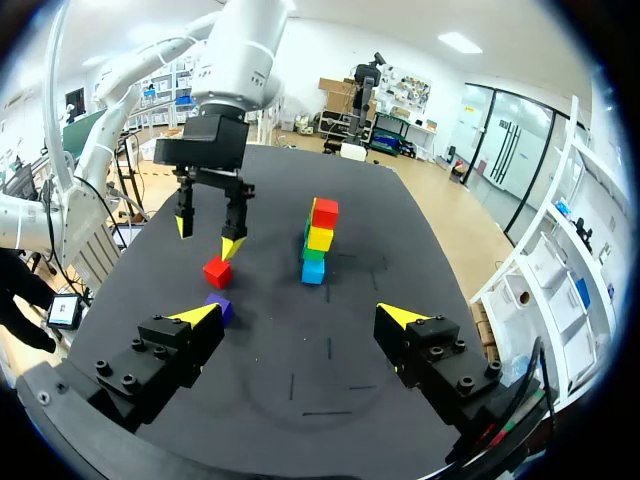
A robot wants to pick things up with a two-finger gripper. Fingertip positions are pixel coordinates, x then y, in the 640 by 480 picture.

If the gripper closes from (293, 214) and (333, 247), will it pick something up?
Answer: No

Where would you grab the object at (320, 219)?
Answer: [[303, 222], [340, 228]]

